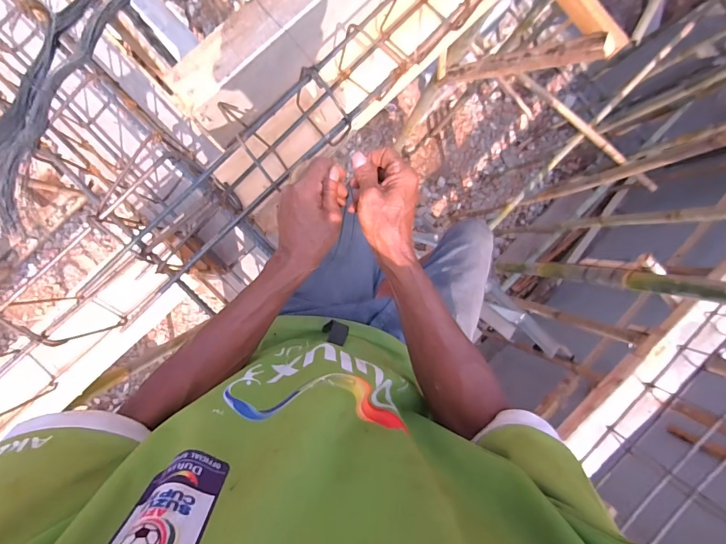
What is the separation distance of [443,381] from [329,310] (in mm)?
196

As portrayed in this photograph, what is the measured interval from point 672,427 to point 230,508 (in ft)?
4.349

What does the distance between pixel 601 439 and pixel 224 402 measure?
4.238ft

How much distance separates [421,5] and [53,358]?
1105 mm

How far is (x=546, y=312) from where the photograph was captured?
7.452 feet

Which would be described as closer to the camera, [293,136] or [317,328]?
[317,328]

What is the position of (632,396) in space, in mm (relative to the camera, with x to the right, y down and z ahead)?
(827, 384, 1159)

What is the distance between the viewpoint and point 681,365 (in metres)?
1.233

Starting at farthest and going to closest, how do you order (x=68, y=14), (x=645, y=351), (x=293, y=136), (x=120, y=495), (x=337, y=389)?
(x=645, y=351)
(x=293, y=136)
(x=68, y=14)
(x=337, y=389)
(x=120, y=495)

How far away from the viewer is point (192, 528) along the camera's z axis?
0.639ft

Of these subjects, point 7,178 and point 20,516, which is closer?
point 20,516

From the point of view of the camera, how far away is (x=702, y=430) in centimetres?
101.5

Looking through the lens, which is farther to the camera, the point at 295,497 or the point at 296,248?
the point at 296,248

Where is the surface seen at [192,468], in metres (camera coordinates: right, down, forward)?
(-0.103, 0.119, 0.228)

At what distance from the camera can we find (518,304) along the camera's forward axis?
242.6 cm

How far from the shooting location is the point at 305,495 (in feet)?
0.732

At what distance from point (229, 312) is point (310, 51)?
60.1cm

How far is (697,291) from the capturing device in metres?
1.077

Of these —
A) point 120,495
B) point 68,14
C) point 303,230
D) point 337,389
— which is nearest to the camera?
point 120,495

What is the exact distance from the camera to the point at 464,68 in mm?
1461

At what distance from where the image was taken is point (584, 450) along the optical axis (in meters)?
1.175

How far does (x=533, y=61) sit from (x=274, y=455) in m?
1.344

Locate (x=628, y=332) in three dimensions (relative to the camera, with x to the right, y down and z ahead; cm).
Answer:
(114.3, 26.1, 162.4)
